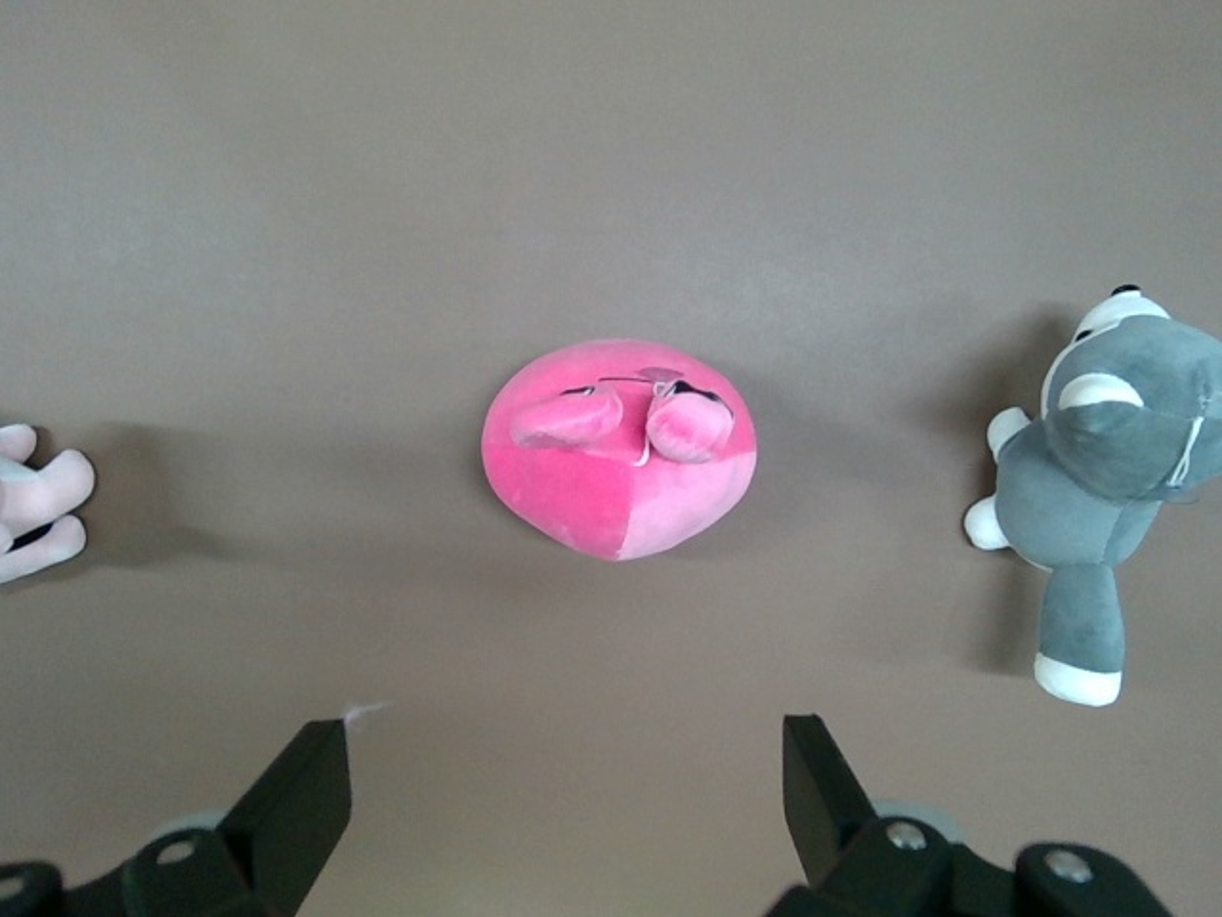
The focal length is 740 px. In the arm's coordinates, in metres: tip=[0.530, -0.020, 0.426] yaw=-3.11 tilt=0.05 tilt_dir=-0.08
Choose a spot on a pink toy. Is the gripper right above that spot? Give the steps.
Pink toy: at (623, 459)
Where the gripper would land: (617, 506)
Gap right in the picture: about 0.004 m
Gap up in the picture: about 0.030 m
Picture right, in the arm's axes = (cos(yaw), sin(yaw)) = (cos(-3.11), sin(-3.11)) = (-1.000, -0.032)
Picture up, in the arm's axes = (-sin(yaw), cos(yaw)) = (0.032, -1.000)
Move = gap right * picture right + gap up * picture up = 0.004 * (-1.000, -0.032) + 0.030 * (0.032, -1.000) = (-0.003, -0.030) m
Goal = tip + move = (0.530, -0.020) + (-0.003, -0.030) = (0.527, -0.050) m
Distance to move = sqrt((-0.003)^2 + (-0.030)^2) = 0.030 m
Lined up (within 0.02 m)? 0.030 >= 0.02, so no
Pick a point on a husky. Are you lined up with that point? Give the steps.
Husky: at (1098, 469)
Where the gripper would land: (617, 506)
Gap right in the picture: about 0.298 m
Gap up in the picture: about 0.018 m
Picture right, in the arm's axes = (cos(yaw), sin(yaw)) = (cos(-3.11), sin(-3.11)) = (-1.000, -0.032)
Picture up, in the arm's axes = (-sin(yaw), cos(yaw)) = (0.032, -1.000)
Move = gap right * picture right + gap up * picture up = 0.298 * (-1.000, -0.032) + 0.018 * (0.032, -1.000) = (-0.297, -0.028) m
Goal = tip + move = (0.530, -0.020) + (-0.297, -0.028) = (0.233, -0.048) m
Distance to move = sqrt((-0.297)^2 + (-0.028)^2) = 0.298 m
Lined up (within 0.02 m)? 0.298 >= 0.02, so no
